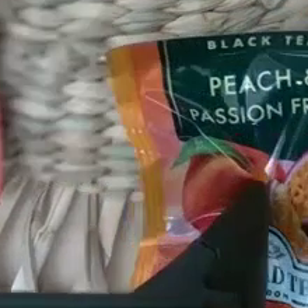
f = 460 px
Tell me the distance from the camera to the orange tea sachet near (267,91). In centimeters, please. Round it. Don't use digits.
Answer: nine centimetres
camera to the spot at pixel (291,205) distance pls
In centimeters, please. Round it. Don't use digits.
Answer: nine centimetres
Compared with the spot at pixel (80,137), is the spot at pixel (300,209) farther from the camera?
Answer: no
